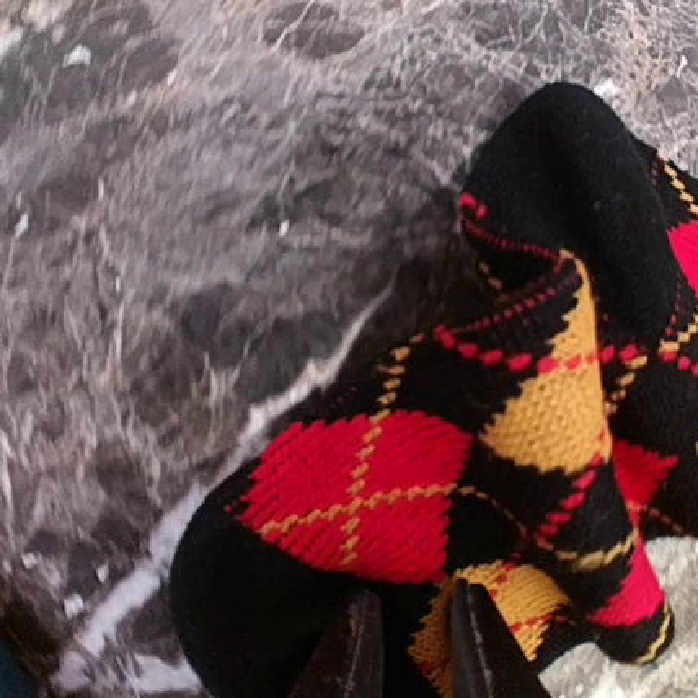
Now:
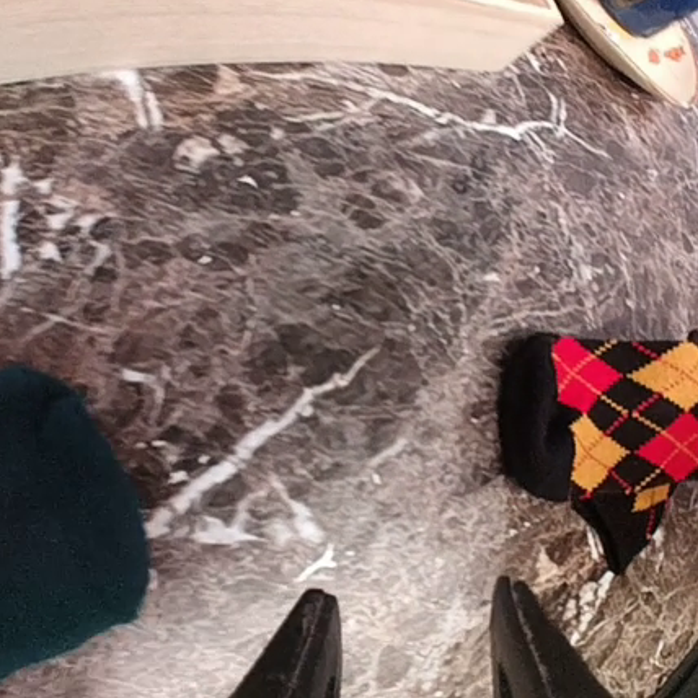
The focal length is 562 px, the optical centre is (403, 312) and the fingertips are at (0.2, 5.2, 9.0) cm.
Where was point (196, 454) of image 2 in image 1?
[90, 566]
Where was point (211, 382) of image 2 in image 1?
[75, 442]
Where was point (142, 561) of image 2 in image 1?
out of view
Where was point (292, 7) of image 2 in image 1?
out of view
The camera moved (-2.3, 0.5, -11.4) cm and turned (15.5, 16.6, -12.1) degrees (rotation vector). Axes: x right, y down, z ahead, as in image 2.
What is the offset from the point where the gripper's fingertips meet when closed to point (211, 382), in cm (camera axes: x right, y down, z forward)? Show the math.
Same point in image 1: (75, 442)
Lens distortion: large, but it mostly cancels out here
Without the rotation = (75, 442) rotated by (-15.5, -16.6, 12.1) degrees = (-306, 556)
Shift in x = -306 − 211 = -517 px
Pixels from centre = -306 − 403 = -709 px
Depth = (focal length × move right − pixels from centre × move ahead) / shift = (562 × (-2.3) − (-709) × (-11.4)) / (-517) = (-1292.6 − 8082.6) / (-517) = -9375.2 / (-517) = 18.1 cm
Right of the camera ≈ -6.5 cm
Down from the camera ≈ 2.4 cm
Offset = (right, down, depth) − fingertips = (-6.5, 2.4, 18.1) − (0.2, 5.2, 9.0) = (-6.7, -2.8, 9.1) cm
Between the fingers? no
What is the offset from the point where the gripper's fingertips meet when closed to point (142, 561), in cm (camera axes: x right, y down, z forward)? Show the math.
Same point in image 1: out of view, so can't triangulate
Depth ≈ 13.7 cm
Right of the camera ≈ -7.4 cm
Down from the camera ≈ 7.1 cm
Offset = (right, down, depth) − fingertips = (-7.4, 7.1, 13.7) − (0.2, 5.2, 9.0) = (-7.6, 1.9, 4.7) cm
Between the fingers? no
